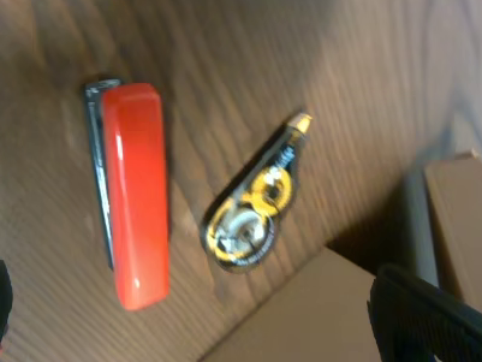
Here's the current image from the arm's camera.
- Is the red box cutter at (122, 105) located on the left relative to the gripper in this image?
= yes
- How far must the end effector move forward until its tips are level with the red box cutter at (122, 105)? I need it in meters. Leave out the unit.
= 0.056
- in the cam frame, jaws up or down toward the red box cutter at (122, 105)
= up
